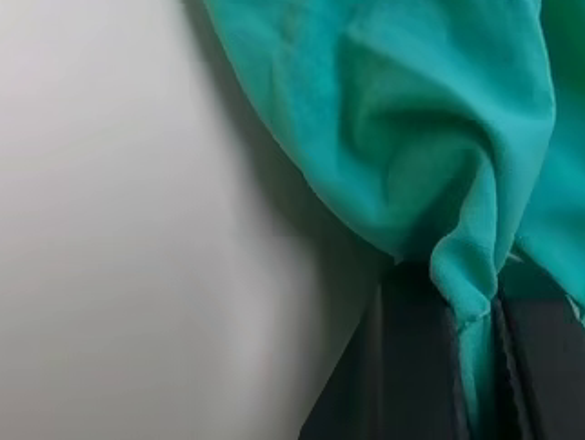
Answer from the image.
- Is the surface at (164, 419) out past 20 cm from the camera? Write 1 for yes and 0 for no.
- 0
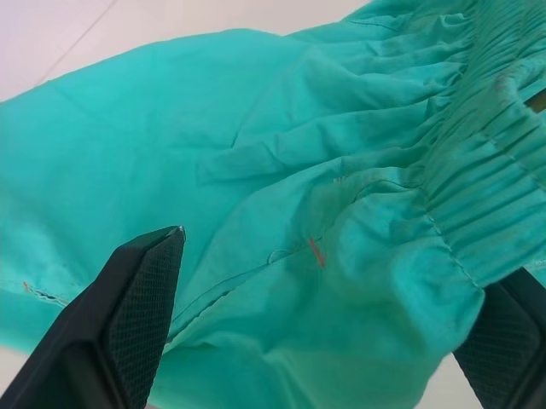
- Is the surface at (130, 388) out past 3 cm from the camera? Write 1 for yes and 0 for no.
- 1
